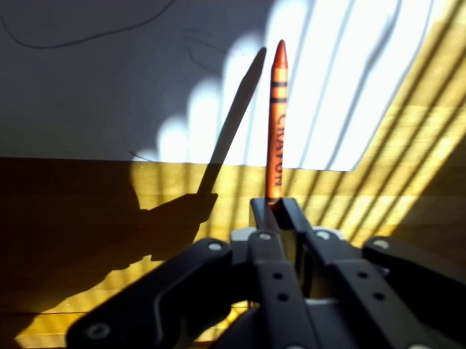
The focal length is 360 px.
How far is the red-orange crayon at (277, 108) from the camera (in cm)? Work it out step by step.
True size ≈ 7.0 cm
Endpoints: (273, 203), (281, 39)
Apparent size = sqrt((281 - 273)^2 + (203 - 39)^2) = 164 px
Distance from the camera = focal length * true size / apparent size = 360 * 7.0 / 164 = 15.4 cm
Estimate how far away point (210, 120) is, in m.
0.177
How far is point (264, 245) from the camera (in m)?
0.120
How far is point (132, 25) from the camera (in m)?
0.141
